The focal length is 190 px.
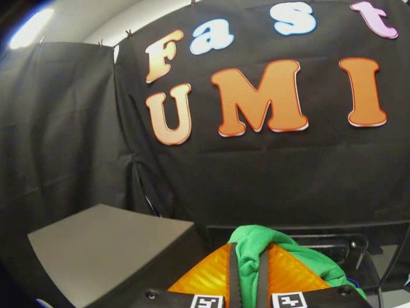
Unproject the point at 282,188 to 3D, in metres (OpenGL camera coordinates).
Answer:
(0.321, -0.164, -0.747)

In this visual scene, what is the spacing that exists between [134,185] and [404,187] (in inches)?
58.17

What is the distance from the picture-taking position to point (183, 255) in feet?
1.085

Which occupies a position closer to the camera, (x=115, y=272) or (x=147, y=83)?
(x=115, y=272)

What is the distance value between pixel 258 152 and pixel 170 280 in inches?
25.13

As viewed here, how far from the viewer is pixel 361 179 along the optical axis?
1.834ft

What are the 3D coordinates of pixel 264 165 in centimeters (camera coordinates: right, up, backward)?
(24.7, -5.2, -77.0)

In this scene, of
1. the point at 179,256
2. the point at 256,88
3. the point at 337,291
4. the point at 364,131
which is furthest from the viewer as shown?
the point at 256,88

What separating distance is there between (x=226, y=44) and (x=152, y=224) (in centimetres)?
89.3

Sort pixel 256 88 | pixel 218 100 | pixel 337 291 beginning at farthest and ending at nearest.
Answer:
1. pixel 218 100
2. pixel 256 88
3. pixel 337 291

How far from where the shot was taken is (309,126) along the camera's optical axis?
0.645 meters

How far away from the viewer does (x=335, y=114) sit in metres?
0.585

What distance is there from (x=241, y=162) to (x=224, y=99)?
327 millimetres

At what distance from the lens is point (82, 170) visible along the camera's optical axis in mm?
974

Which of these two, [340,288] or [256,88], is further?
[256,88]

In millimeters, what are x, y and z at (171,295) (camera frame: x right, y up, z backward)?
(-20, -69, -62)

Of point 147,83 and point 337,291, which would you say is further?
point 147,83

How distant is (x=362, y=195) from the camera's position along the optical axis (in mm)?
564

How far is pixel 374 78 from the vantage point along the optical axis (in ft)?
1.544

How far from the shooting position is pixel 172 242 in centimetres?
32.1

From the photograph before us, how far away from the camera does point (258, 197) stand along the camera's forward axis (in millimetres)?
821

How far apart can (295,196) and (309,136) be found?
0.290 m

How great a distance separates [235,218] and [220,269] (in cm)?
92.0
